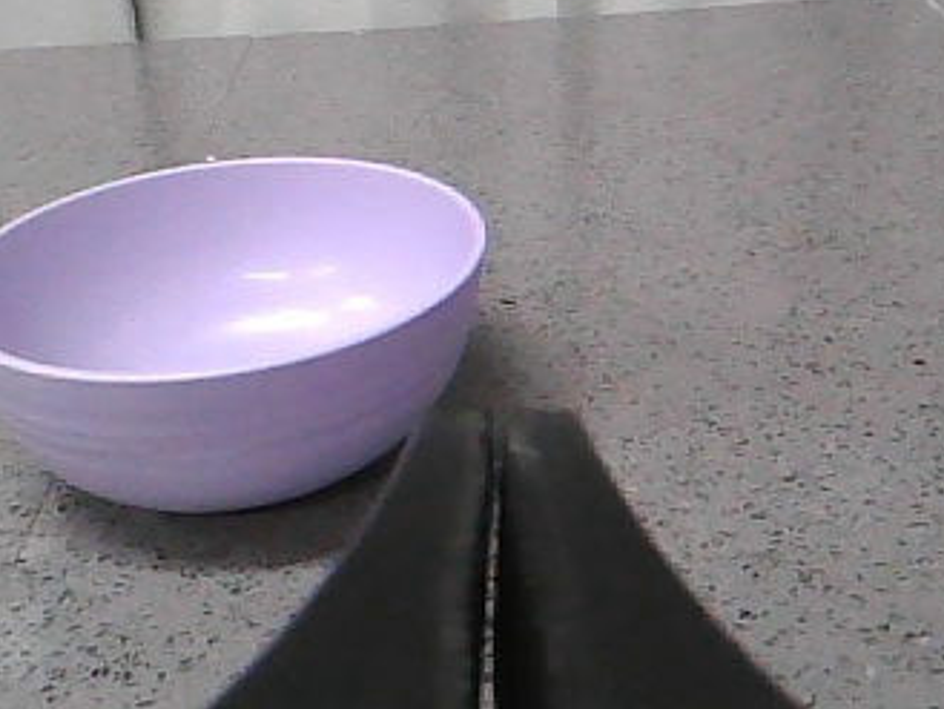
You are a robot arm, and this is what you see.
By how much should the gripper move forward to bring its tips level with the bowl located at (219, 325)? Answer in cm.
26.1 centimeters.
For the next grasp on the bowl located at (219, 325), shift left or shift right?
Left.
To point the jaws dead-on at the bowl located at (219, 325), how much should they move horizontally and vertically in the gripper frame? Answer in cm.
Left by 7.6 centimeters, down by 11.8 centimeters.
